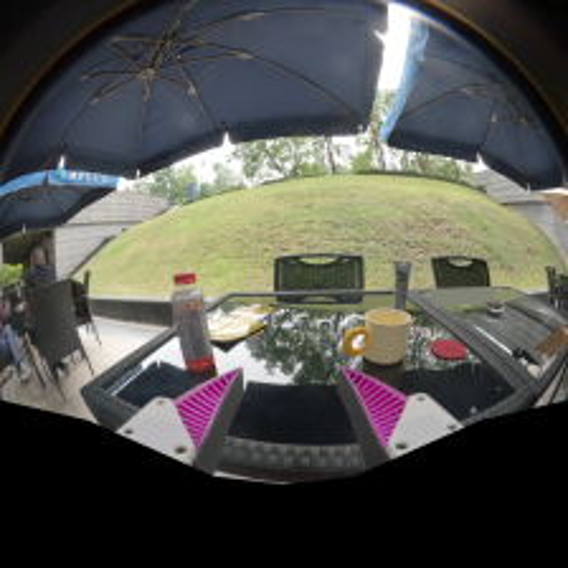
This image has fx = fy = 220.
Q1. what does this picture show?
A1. a wide fisheye view of a gripper in front of an outdoor patio table with a mug and a bottle on it, with a grassy hill behind.

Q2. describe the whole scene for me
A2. it's an outdoor seating area with dark, shiny-topped tables and black chairs under big dark blue umbrellas. a yellow mug, a bottle with a red cap, a yellowish cloth-like item and a round red object sit on the nearest table, with two gripper fingers with pink ridges in front. behind it all is a grassy hill with trees along the top.

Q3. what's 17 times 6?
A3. 17 times 6 is 102.

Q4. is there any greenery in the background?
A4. yes, grass and trees

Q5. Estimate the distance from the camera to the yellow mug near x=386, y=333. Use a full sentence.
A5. The camera sees the yellow mug near x=386, y=333 at a depth of 0.33 metres.

